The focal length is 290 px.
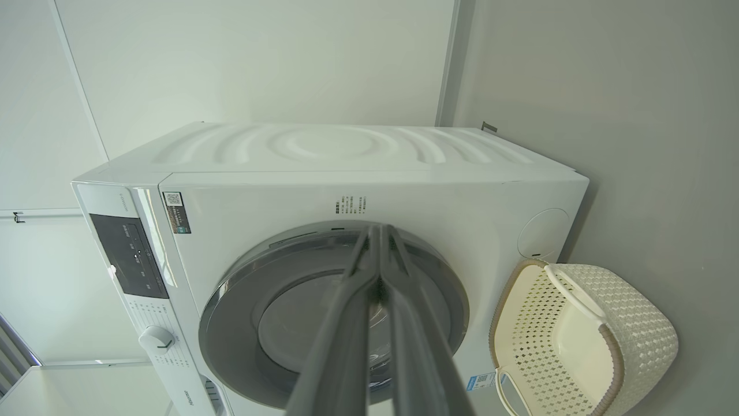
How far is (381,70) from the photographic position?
0.814m

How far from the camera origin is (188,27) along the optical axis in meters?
0.694

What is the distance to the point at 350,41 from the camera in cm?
77.1

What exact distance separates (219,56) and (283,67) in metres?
0.163

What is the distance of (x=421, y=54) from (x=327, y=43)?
0.270 meters

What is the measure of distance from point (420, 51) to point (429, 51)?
28 millimetres

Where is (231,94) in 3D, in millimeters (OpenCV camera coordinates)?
(-375, -307, 776)

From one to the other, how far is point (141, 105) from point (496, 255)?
934 mm

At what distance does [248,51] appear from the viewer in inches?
28.95

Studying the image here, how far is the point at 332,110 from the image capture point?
842 mm

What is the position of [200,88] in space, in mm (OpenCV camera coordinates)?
(-453, -319, 758)

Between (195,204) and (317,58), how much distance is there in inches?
23.79

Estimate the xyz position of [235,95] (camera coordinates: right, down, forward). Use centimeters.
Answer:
(-36.7, -30.5, 77.9)

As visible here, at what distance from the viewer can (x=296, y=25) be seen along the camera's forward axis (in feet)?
2.408

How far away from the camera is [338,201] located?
349mm

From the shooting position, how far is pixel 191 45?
2.330 ft

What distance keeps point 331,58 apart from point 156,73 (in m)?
0.460

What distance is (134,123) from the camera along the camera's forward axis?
765 mm
